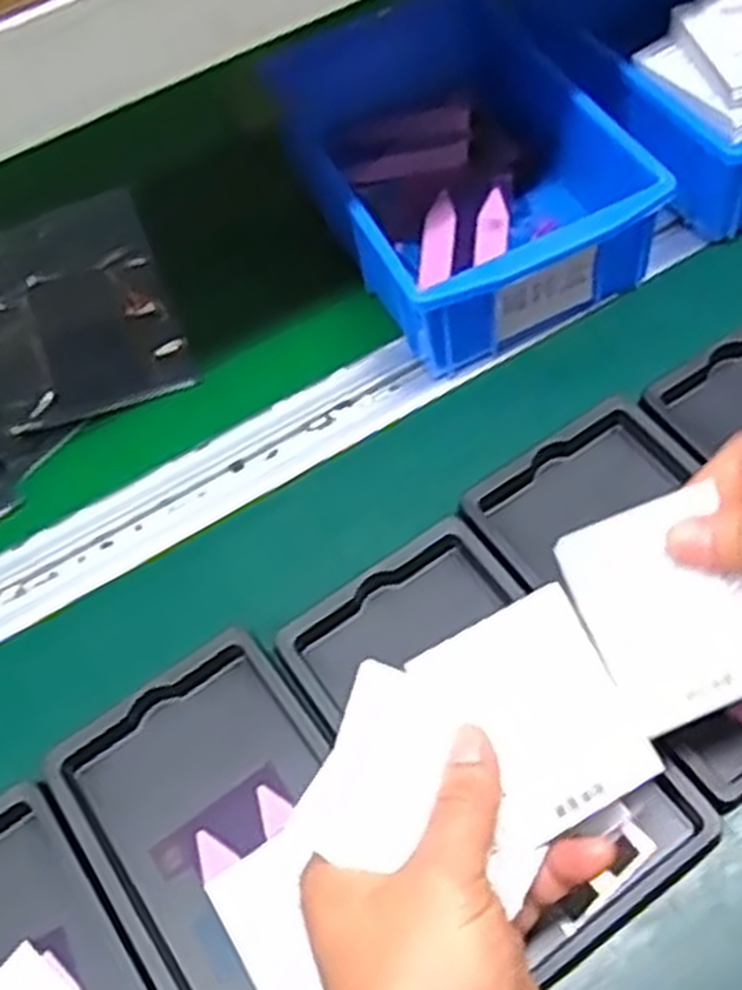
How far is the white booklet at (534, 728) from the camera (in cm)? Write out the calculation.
Endpoints: (478, 621), (592, 814)
True size ≈ 7.1 cm
Size in the image = √((592 − 478)² + (814 − 621)²) = 224 px
Focal length ≈ 1000 px
Distance from the camera = focal length × true size ÷ size in the image = 1000 × 7.1 ÷ 224 = 31.7 cm
